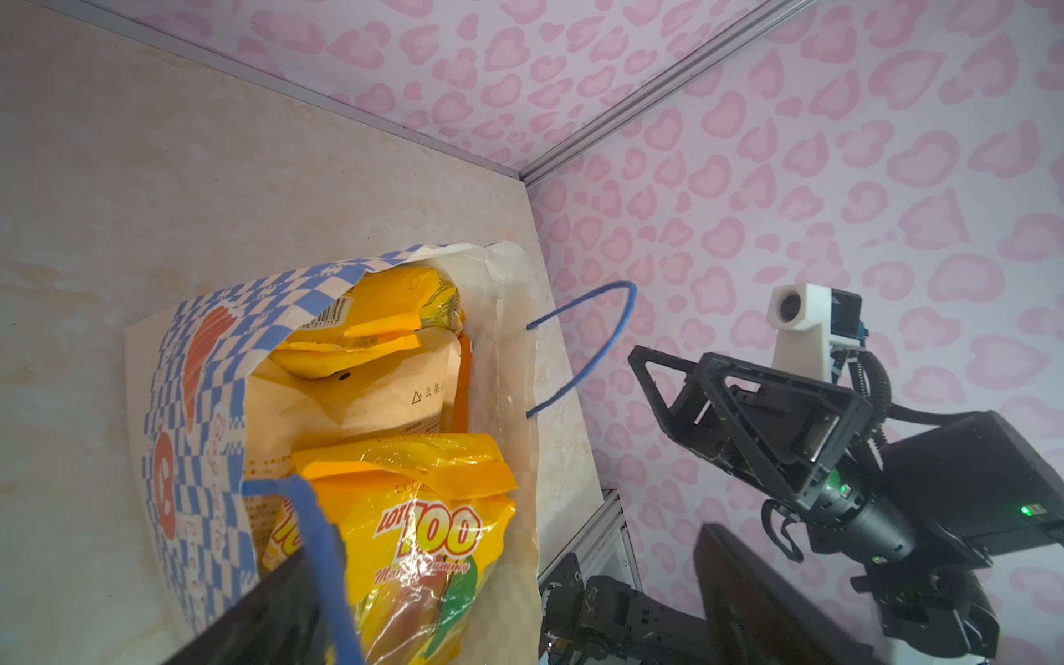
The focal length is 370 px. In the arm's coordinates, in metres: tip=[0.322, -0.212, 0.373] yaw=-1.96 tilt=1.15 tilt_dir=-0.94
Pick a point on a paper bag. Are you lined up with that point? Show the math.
Paper bag: pixel (194, 349)
Where the gripper would land, going straight down: (183, 525)
Gap right in the picture ~ -0.055 m (measured in the arm's xy plane; from this camera angle, the point appears right of the landing spot)
Gap up in the picture ~ 0.075 m
Picture right, in the arm's axes = (cos(yaw), sin(yaw)) = (cos(-1.96), sin(-1.96)) = (-0.379, -0.925)
Picture up, in the arm's axes = (-sin(yaw), cos(yaw)) = (0.925, -0.379)
Move = gap right * picture right + gap up * picture up = -0.055 * (-0.379, -0.925) + 0.075 * (0.925, -0.379) = (0.090, 0.022) m
Goal = tip + move = (0.322, -0.212) + (0.090, 0.022) = (0.412, -0.190) m
Length of the move = sqrt(0.090**2 + 0.022**2) = 0.093 m
Lined up (within 0.02 m)? 0.093 >= 0.02, so no
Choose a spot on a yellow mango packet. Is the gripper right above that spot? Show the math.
Yellow mango packet: pixel (412, 495)
Where the gripper would land, going straight down: (183, 525)
Gap right in the picture ~ 0.044 m
Gap up in the picture ~ 0.016 m
Picture right, in the arm's axes = (cos(yaw), sin(yaw)) = (cos(-1.96), sin(-1.96)) = (-0.379, -0.925)
Picture up, in the arm's axes = (-sin(yaw), cos(yaw)) = (0.925, -0.379)
Move = gap right * picture right + gap up * picture up = 0.044 * (-0.379, -0.925) + 0.016 * (0.925, -0.379) = (-0.002, -0.047) m
Goal = tip + move = (0.322, -0.212) + (-0.002, -0.047) = (0.320, -0.259) m
Length of the move = sqrt((-0.002)**2 + (-0.047)**2) = 0.047 m
Lined up (within 0.02 m)? 0.047 >= 0.02, so no
